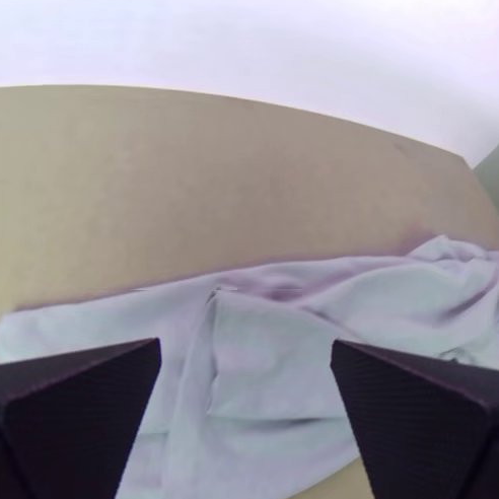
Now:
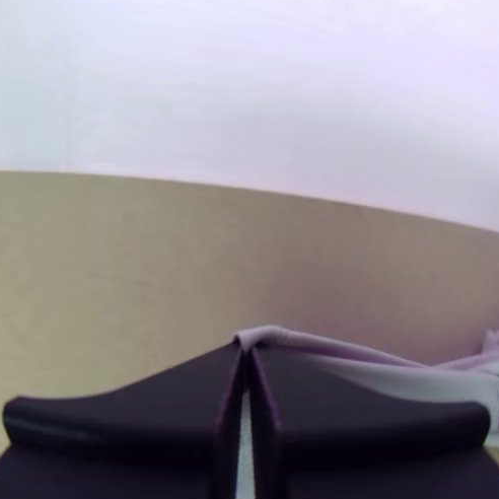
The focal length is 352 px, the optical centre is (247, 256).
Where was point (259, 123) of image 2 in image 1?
[131, 15]
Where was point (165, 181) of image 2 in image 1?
[39, 85]
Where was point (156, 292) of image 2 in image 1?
[12, 187]
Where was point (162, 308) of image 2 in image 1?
[16, 202]
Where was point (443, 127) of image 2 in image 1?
[346, 18]
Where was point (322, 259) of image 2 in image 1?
[200, 147]
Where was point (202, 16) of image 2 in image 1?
out of view
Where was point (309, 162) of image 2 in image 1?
[192, 54]
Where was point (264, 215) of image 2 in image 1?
[138, 108]
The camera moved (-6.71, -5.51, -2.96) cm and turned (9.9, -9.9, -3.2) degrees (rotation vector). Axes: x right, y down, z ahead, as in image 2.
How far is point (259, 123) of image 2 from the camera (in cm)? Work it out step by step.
In image 1: (131, 15)
Lens distortion: too large to triangulate
Estimated depth ≈ 37.8 cm
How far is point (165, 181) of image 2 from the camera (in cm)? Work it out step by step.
In image 1: (39, 85)
Lens distortion: too large to triangulate
Estimated depth ≈ 39.9 cm
